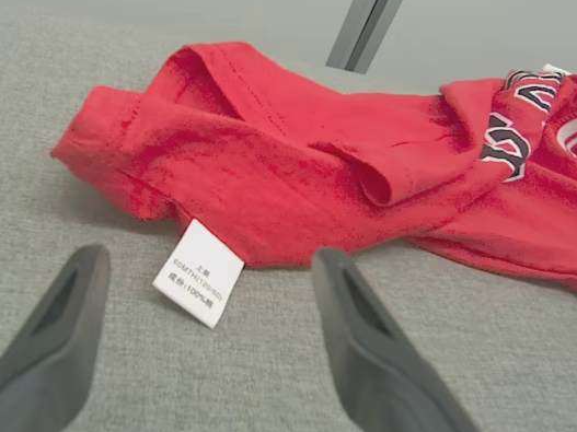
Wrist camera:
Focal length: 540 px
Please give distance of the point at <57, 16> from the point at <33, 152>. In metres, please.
0.167
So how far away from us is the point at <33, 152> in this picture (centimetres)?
21.7
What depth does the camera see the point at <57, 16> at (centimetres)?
34.0
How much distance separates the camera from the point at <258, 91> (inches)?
10.5
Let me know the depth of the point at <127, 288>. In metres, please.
0.180
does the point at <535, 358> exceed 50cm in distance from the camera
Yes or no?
No
